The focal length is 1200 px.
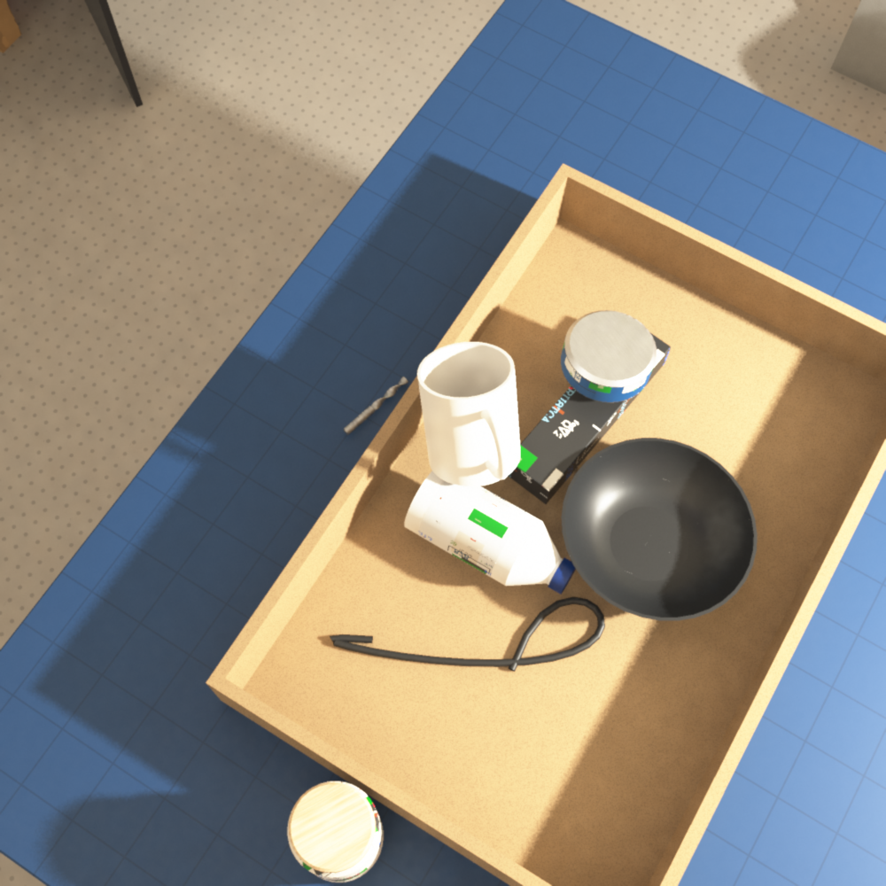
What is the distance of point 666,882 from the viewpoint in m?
0.921

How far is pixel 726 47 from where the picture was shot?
2484 millimetres

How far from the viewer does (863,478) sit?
106.6 centimetres

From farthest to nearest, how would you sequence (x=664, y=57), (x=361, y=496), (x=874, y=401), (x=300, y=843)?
(x=664, y=57)
(x=874, y=401)
(x=361, y=496)
(x=300, y=843)

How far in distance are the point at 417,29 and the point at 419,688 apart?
5.921 ft

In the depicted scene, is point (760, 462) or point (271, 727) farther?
point (760, 462)

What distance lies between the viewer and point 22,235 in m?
2.297

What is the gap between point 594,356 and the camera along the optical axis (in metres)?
1.089

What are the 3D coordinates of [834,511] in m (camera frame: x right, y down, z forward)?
(0.364, 0.064, 1.116)

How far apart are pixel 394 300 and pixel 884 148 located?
1.566m

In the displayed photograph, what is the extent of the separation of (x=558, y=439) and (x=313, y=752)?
0.356 metres

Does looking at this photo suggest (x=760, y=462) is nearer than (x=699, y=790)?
No

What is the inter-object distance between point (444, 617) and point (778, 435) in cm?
36.6

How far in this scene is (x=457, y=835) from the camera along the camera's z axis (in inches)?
36.76

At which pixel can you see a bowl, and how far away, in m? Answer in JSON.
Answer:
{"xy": [659, 529], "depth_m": 1.102}

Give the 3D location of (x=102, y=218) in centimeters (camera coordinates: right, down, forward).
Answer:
(-65.7, -43.3, 231.3)

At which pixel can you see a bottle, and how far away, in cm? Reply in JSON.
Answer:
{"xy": [487, 534], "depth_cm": 103.8}

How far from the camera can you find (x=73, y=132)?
7.846 ft

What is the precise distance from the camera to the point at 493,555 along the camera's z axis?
1.039 meters
